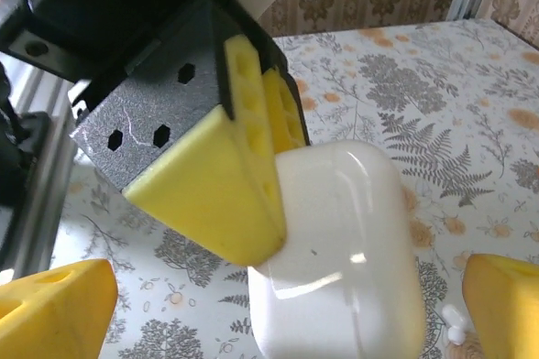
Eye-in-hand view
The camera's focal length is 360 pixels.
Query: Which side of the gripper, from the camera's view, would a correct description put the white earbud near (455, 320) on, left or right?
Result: right
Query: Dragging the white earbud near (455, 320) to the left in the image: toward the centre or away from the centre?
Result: toward the centre
